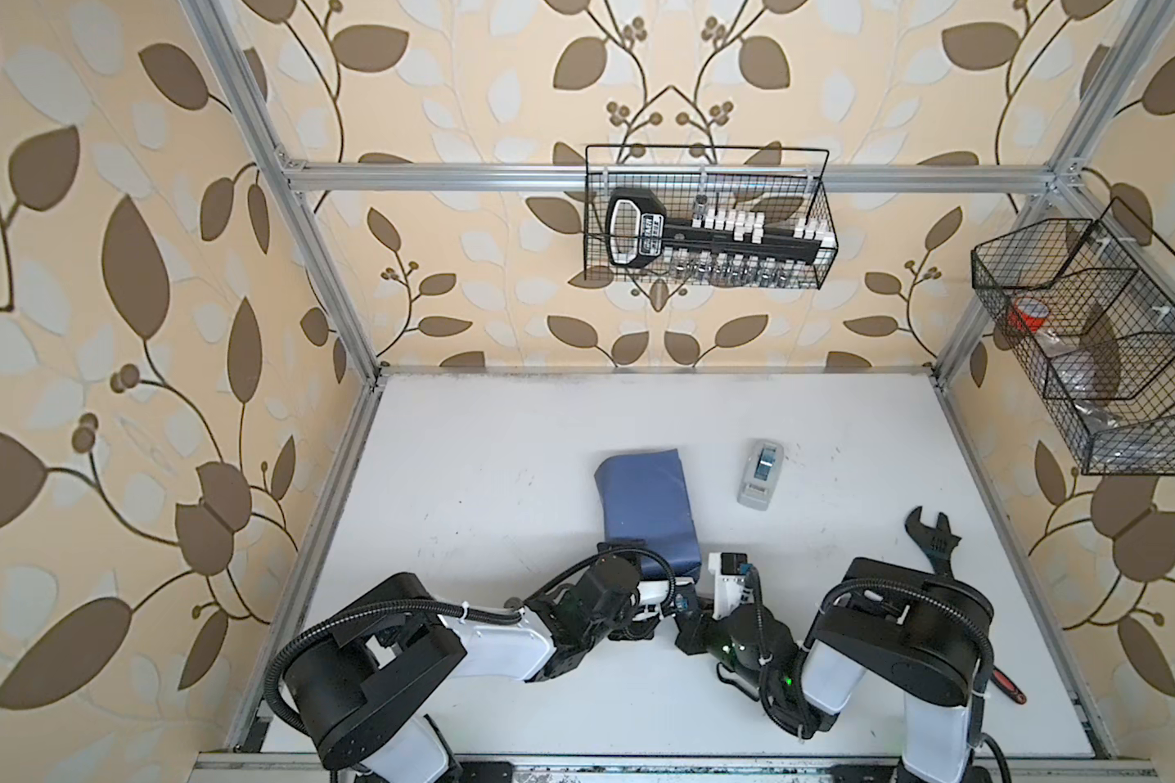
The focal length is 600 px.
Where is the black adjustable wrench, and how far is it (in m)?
(937, 543), 0.967 m
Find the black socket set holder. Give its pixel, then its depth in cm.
(640, 234), 85.9 cm
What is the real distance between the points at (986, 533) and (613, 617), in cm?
67.0
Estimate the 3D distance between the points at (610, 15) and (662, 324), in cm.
52.5
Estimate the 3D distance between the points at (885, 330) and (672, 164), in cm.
55.3
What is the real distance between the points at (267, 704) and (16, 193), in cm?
51.7
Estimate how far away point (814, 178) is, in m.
0.913
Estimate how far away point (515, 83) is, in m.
0.847
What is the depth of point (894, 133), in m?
0.895
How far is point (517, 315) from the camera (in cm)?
115.6
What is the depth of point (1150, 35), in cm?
76.5
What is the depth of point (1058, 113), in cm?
86.9
